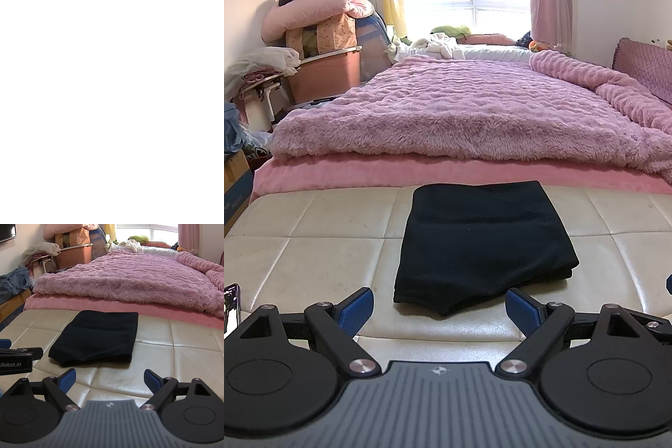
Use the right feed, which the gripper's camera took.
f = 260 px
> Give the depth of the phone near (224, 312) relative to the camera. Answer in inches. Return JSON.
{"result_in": 10.6}
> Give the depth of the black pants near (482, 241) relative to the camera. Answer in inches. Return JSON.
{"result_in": 14.7}
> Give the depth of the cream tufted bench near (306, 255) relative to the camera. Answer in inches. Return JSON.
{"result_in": 15.5}
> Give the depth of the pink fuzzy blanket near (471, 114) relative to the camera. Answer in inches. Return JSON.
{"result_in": 21.7}
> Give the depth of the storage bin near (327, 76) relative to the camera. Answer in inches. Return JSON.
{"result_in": 58.9}
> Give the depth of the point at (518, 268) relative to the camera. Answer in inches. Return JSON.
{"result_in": 13.0}
